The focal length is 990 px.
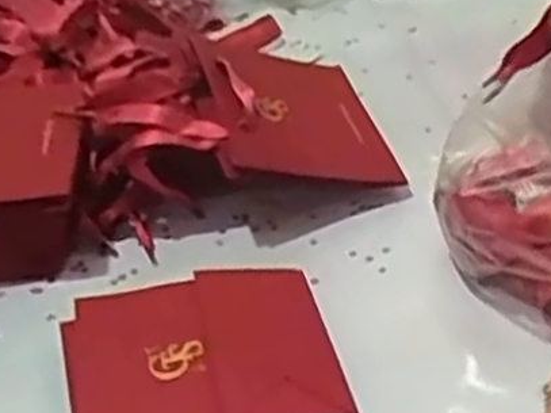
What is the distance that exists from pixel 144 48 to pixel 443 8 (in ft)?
1.236

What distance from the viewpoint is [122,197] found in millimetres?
705

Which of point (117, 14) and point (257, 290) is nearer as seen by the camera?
point (257, 290)

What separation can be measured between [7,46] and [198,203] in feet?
0.784

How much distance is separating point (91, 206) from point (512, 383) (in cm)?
30.3

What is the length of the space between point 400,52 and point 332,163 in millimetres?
262

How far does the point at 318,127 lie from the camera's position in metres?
0.720

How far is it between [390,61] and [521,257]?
15.12 inches

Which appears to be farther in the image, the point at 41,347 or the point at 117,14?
the point at 117,14

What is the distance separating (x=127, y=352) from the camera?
1.872ft

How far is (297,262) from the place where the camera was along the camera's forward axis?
655 millimetres

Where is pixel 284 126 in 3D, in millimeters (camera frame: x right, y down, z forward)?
(7, -56, 704)

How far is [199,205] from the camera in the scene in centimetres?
73.0

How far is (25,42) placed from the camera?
83.8 centimetres

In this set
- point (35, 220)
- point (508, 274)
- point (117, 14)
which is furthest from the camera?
point (117, 14)

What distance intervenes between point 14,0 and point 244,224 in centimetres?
34.8

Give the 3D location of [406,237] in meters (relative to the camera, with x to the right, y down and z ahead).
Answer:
(0.093, 0.022, 0.695)

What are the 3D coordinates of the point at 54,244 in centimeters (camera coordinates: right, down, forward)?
(-14.7, 2.5, 68.8)

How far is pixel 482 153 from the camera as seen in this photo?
2.008ft

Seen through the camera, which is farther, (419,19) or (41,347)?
(419,19)

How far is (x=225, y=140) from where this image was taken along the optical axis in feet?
2.206

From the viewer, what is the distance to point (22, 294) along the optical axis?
660 mm

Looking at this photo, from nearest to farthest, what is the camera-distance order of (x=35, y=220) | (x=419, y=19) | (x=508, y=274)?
(x=508, y=274), (x=35, y=220), (x=419, y=19)
